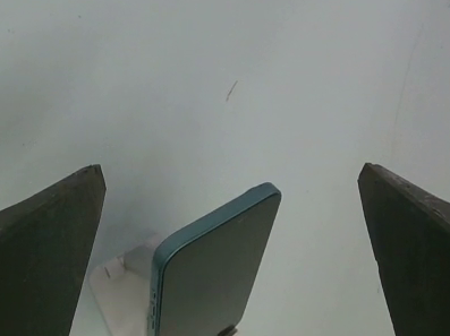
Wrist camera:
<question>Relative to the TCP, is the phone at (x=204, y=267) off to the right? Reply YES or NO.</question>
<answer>NO</answer>
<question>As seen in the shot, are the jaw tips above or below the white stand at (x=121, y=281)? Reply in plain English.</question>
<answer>In the shot, the jaw tips are above the white stand at (x=121, y=281).</answer>
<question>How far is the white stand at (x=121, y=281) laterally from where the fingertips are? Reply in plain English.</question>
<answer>Roughly 80 mm to the left for the white stand at (x=121, y=281).</answer>
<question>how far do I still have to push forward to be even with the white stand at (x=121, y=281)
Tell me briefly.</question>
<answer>29 mm forward.</answer>
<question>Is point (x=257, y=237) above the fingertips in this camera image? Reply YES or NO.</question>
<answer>NO.</answer>
